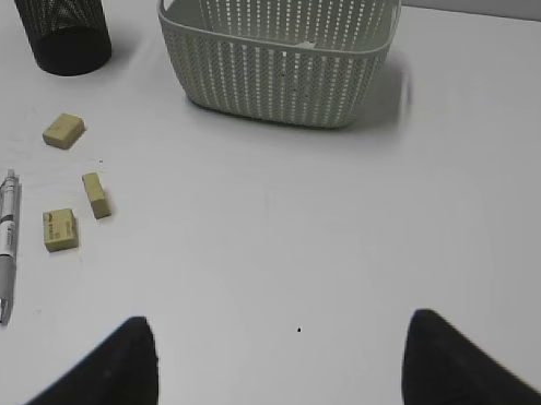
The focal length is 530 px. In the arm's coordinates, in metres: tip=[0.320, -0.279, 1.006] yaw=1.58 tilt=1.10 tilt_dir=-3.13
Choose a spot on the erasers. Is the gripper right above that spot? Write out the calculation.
Erasers: pixel (60, 229)
Going straight down, the gripper lands: below the picture
Offset right in the picture: about -0.163 m
Offset up in the picture: about 0.208 m
Picture right, in the arm's axes = (cos(yaw), sin(yaw)) = (cos(1.58), sin(1.58)) = (-0.009, 1.000)
Picture up, in the arm's axes = (-sin(yaw), cos(yaw)) = (-1.000, -0.009)
Move = offset right * picture right + offset up * picture up = -0.163 * (-0.009, 1.000) + 0.208 * (-1.000, -0.009) = (-0.207, -0.165) m
New position = tip + move = (0.320, -0.279) + (-0.207, -0.165) = (0.113, -0.444) m
Length of the move = sqrt((-0.207)^2 + (-0.165)^2) = 0.265 m
Lined up (within 0.02 m)? 0.265 >= 0.02, so no
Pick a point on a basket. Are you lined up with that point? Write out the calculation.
Basket: pixel (281, 60)
Going straight down, the gripper lands: below the picture
Offset right in the picture: about 0.003 m
Offset up in the picture: about 0.336 m
Picture right, in the arm's axes = (cos(yaw), sin(yaw)) = (cos(1.58), sin(1.58)) = (-0.009, 1.000)
Picture up, in the arm's axes = (-sin(yaw), cos(yaw)) = (-1.000, -0.009)
Move = offset right * picture right + offset up * picture up = 0.003 * (-0.009, 1.000) + 0.336 * (-1.000, -0.009) = (-0.336, 0.000) m
New position = tip + move = (0.320, -0.279) + (-0.336, 0.000) = (-0.016, -0.279) m
Length of the move = sqrt((-0.336)^2 + 0.000^2) = 0.336 m
Lined up (within 0.02 m)? 0.336 >= 0.02, so no
